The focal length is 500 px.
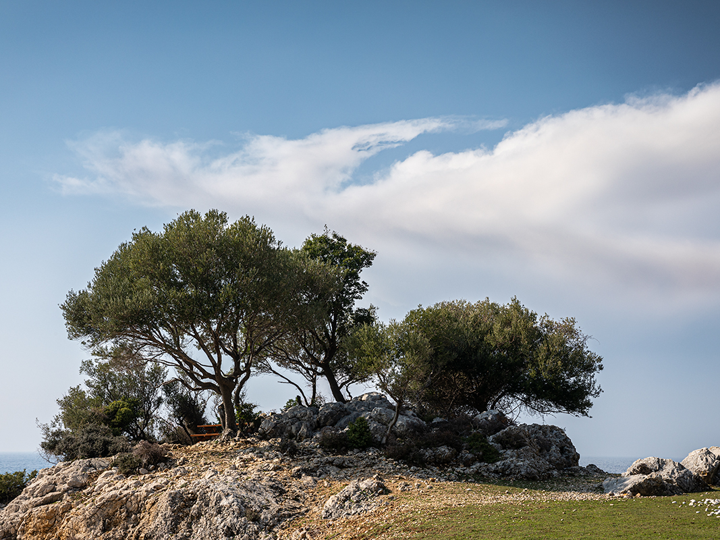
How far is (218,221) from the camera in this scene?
1150 inches

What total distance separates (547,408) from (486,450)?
1643 centimetres

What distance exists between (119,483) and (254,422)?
10581mm

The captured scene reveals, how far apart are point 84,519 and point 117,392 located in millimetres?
15287

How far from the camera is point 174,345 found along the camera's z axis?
29.4 m

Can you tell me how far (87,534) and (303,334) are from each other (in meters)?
19.0

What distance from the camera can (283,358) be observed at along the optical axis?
38081mm

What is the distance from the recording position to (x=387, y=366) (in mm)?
28890

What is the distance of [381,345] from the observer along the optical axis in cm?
2955

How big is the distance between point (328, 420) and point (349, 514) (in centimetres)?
1259

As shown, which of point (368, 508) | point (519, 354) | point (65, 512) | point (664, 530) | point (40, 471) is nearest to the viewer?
point (664, 530)

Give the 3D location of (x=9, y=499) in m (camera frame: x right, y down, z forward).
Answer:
(-17.29, 11.34, 24.79)

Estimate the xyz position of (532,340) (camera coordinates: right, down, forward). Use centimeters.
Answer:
(1353, 554, 3900)

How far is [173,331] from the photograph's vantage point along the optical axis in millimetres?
28391

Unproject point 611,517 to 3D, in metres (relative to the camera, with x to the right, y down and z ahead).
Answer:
(7.82, 7.69, 15.46)

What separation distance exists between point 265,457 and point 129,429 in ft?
40.0

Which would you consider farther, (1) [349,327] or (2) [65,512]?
(1) [349,327]

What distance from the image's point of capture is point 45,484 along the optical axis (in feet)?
74.5

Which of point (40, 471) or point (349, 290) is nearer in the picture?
point (40, 471)

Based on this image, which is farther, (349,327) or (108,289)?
(349,327)

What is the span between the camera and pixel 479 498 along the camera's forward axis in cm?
1897

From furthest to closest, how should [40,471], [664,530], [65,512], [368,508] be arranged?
1. [40,471]
2. [65,512]
3. [368,508]
4. [664,530]

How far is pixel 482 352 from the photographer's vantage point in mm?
38039
